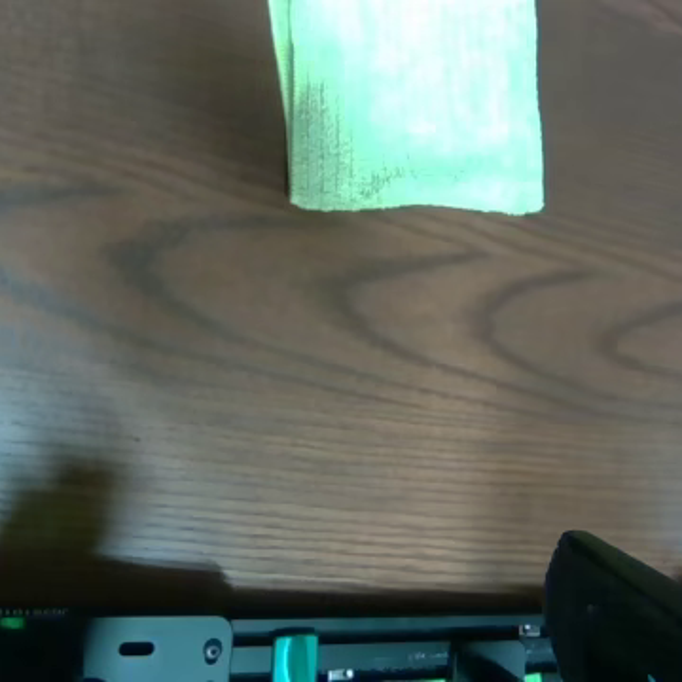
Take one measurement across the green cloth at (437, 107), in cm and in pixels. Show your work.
Real size ≈ 14.9 cm
Opposite edges: (285, 107), (537, 107)
Size in pixels = 537 − 285 = 252 px
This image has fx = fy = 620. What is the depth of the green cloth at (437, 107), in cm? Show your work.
Depth = focal length × real size ÷ size in pixels = 620 × 14.9 ÷ 252 = 36.7 cm
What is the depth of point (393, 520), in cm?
34.8
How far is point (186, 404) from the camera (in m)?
0.317
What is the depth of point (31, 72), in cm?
30.1
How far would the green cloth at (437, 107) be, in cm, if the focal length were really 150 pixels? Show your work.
Depth = focal length × real size ÷ size in pixels = 150 × 14.9 ÷ 252 = 8.9 cm
